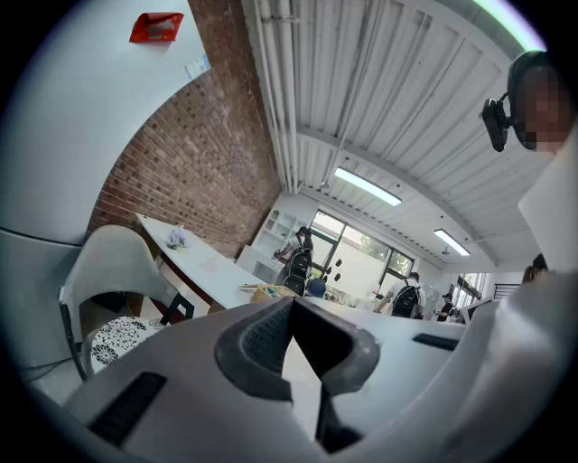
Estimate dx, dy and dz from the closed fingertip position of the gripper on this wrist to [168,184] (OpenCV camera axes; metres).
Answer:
(-1.070, -0.455, 0.798)

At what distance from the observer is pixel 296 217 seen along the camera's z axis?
3.326 metres

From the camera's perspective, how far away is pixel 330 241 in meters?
3.741

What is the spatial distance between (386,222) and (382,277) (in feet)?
5.290

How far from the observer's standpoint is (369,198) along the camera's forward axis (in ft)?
9.073

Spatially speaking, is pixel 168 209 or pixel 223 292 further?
pixel 168 209

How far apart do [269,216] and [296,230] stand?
73.8 centimetres

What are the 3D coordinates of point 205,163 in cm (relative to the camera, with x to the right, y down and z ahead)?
(-87.6, -68.5, 117.3)

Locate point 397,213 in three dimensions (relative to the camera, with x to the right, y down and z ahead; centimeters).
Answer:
(242.5, -37.8, 264.3)

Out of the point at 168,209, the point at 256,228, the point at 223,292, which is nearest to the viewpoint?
the point at 223,292

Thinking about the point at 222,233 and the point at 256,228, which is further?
the point at 256,228

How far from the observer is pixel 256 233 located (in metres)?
3.470

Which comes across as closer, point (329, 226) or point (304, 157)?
point (304, 157)

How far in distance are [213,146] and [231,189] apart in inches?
27.58

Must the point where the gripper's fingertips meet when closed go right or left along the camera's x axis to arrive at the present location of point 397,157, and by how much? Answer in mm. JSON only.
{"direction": "right", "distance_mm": 1520}

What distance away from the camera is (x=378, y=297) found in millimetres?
3295

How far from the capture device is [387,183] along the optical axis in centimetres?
206.9

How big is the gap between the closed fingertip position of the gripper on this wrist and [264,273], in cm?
341.3

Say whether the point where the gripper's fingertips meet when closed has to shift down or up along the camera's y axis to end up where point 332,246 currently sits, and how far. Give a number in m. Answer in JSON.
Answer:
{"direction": "down", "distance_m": 0.396}

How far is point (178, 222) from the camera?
3.880 feet

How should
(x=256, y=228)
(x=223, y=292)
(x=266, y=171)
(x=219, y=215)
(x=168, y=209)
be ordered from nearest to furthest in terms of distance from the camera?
(x=223, y=292) → (x=168, y=209) → (x=219, y=215) → (x=266, y=171) → (x=256, y=228)

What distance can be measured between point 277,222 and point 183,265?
276.4 cm

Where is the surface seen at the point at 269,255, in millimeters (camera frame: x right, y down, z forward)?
(-536, 616, 3284)

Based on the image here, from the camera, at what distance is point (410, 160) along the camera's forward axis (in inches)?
56.29

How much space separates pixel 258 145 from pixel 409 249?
4.653 meters

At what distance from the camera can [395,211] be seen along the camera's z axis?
2.624 metres

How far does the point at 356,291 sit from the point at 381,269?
3.365 feet
